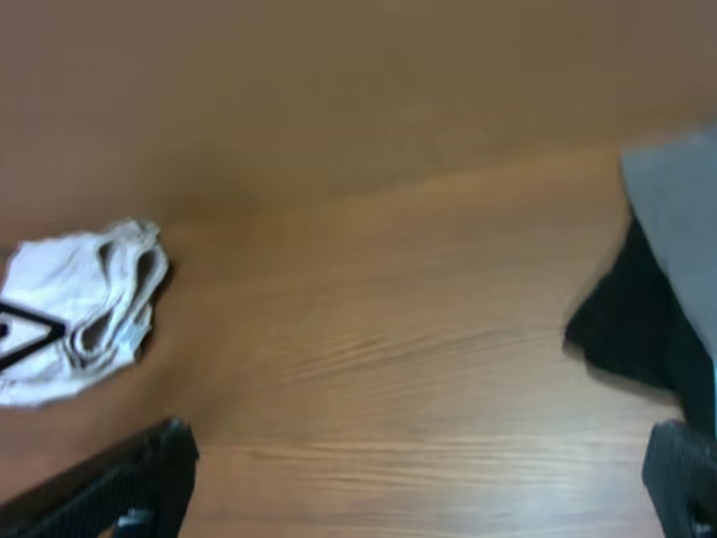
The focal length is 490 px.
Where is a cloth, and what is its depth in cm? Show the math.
Pixel: (84, 277)
Opposite edges: (60, 398), (92, 233)
Span in the image = √((92 - 60)² + (398 - 233)²) = 168 px
Actual span ≈ 24.7 cm
Distance = focal length × actual span / span in the image = 490 × 24.7 / 168 = 72.0 cm
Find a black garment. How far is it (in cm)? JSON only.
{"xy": [631, 334], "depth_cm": 49.2}
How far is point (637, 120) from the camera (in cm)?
62.0
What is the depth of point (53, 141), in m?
0.658
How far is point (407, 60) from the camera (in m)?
0.547
